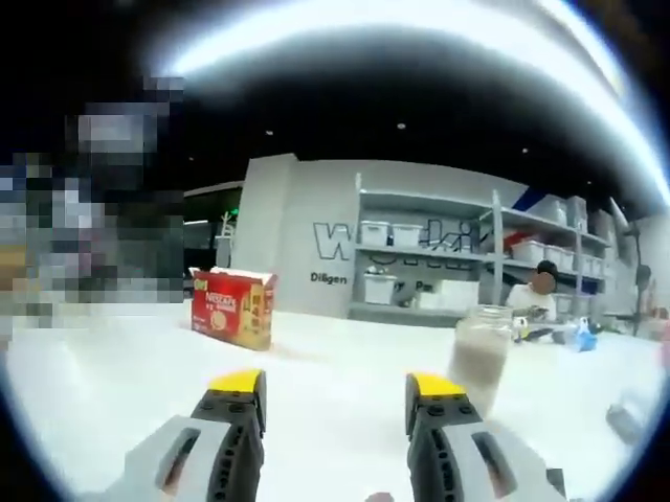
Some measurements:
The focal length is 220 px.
- proximity winner point x=451, y=233 vs point x=355, y=386: Point x=355, y=386.
- farther item, point x=380, y=305 vs point x=369, y=455: Point x=380, y=305.
- depth of point x=392, y=260: 2.55m.
- depth to point x=385, y=302: 2.03m.
- depth of point x=481, y=406: 0.17m.
